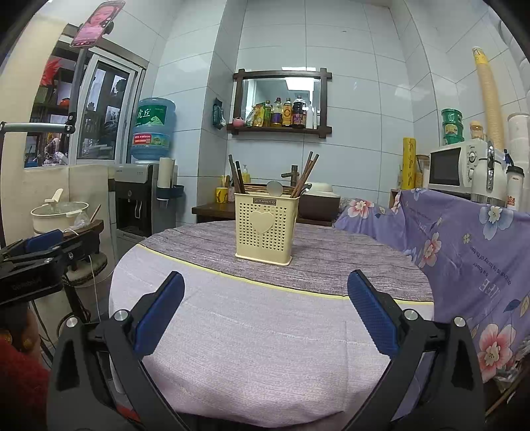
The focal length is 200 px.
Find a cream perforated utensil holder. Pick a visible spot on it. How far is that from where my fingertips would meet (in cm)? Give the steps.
Where the fingertips would meet: at (267, 270), depth ≈ 12.9 cm
Cream perforated utensil holder: at (265, 219), depth ≈ 44.0 cm
Forward = object depth - fingertip depth = 44.0 - 12.9 = 31.1 cm
Right of the fingertips ≈ 0.0 cm
Down from the fingertips ≈ -2.5 cm
Straight-line distance = √(forward² + right² + down²) = √(31.1² + 0.0² + (-2.5)²) = 31.2 cm
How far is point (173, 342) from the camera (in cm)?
19.1
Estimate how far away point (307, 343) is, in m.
0.211
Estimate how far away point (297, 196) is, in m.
0.447
